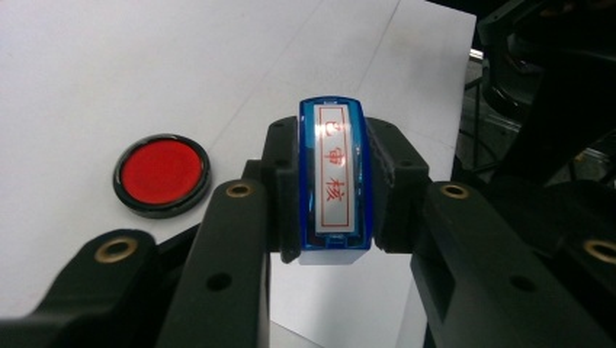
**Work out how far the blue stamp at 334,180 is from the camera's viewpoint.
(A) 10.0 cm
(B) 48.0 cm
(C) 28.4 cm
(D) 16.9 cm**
A

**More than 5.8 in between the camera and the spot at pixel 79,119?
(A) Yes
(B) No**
A

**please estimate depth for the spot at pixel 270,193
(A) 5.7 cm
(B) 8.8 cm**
B

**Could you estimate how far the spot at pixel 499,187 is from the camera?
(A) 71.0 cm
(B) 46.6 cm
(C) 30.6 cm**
C

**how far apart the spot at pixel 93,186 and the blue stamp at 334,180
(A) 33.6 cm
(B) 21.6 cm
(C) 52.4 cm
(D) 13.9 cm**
B

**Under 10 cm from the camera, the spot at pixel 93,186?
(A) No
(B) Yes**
A

